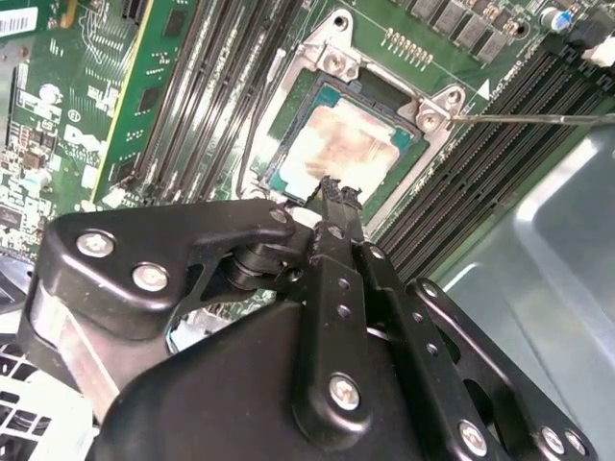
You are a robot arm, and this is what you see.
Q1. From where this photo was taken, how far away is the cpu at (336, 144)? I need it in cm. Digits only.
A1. 16.3

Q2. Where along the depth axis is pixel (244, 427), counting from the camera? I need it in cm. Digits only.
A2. 5.6

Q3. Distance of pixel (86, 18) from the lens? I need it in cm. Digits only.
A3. 14.4

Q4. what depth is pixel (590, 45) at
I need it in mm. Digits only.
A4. 132

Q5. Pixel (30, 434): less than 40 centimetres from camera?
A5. Yep.

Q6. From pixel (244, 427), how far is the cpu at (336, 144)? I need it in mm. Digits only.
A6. 128

